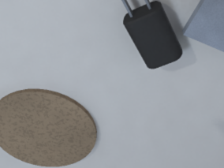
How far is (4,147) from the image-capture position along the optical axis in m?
0.290

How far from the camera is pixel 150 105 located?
25.1 cm

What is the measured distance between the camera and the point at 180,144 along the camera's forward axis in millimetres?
277

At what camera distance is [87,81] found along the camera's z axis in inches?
9.49

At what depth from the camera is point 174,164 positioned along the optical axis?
0.966ft

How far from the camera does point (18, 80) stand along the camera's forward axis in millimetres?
246

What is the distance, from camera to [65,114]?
25.8cm

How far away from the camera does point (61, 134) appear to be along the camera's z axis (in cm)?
27.4
